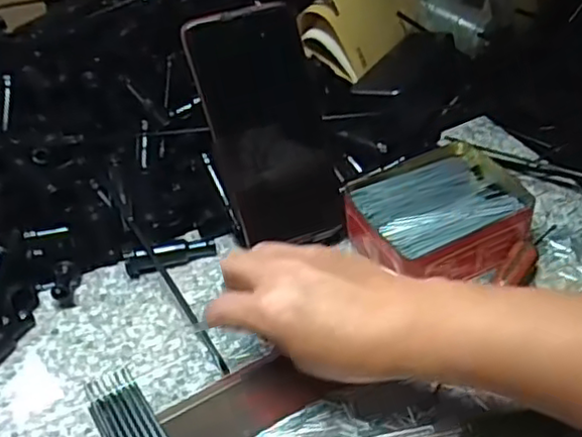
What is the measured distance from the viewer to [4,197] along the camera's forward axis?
21.30 inches

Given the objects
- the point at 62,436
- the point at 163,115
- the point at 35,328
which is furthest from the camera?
the point at 163,115

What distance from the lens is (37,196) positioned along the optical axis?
54.8 centimetres

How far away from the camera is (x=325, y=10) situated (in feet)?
1.975

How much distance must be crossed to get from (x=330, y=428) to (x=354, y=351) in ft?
0.311

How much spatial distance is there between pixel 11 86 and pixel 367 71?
0.299m

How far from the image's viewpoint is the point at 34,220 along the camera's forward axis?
1.812 ft

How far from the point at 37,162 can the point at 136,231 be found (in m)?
0.102

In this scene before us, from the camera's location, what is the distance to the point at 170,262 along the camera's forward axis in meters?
0.524

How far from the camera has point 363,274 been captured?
35.2 cm

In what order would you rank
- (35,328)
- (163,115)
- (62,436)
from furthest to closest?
(163,115)
(35,328)
(62,436)

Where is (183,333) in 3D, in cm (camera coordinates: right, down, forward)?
(-7.3, 8.3, 48.1)

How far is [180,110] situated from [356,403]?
0.281 m

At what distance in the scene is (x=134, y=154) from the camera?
0.575 m

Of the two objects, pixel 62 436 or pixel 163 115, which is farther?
pixel 163 115

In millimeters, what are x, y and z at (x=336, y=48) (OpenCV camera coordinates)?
(46, -151, 606)

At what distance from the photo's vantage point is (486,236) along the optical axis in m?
0.472

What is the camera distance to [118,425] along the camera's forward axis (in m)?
0.387

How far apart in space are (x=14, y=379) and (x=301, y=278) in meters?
0.236

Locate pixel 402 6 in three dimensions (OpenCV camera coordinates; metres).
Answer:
(0.127, -0.229, 0.723)
